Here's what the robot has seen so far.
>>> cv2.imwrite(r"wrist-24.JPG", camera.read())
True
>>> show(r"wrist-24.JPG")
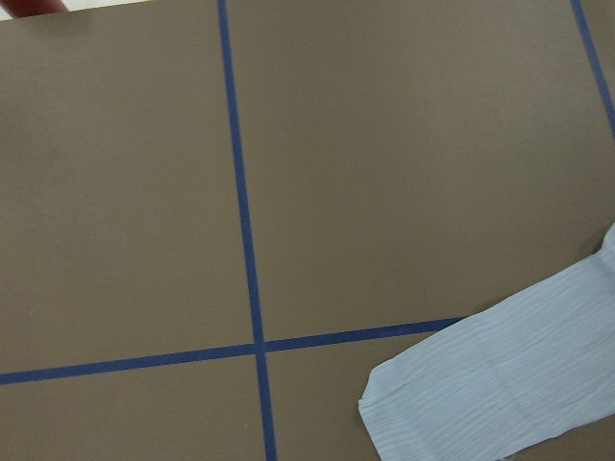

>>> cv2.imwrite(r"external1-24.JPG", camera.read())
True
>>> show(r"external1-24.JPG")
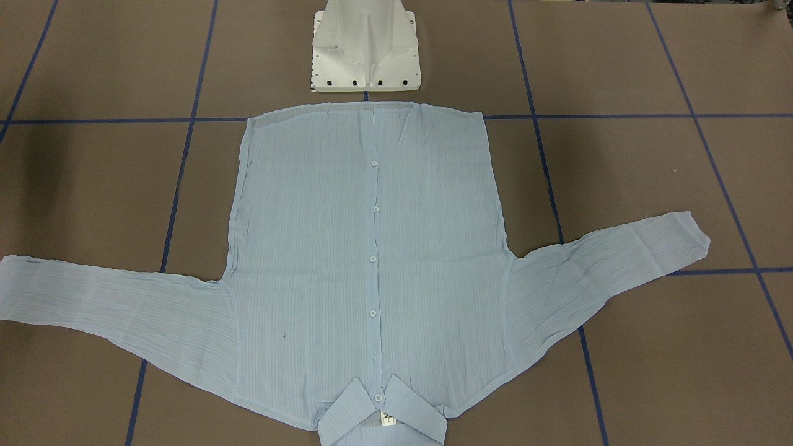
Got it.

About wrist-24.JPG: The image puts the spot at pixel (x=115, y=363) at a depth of 0.419 meters.
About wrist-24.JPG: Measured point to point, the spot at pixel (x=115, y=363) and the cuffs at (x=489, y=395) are 0.347 meters apart.
